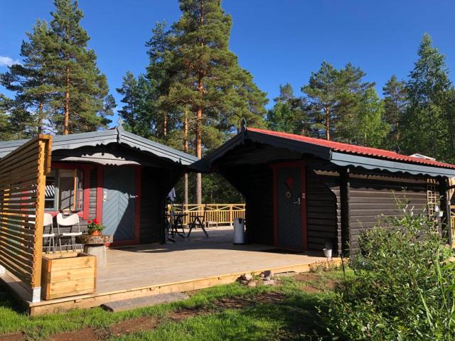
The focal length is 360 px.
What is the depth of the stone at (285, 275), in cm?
565.6
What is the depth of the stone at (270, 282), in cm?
502.9
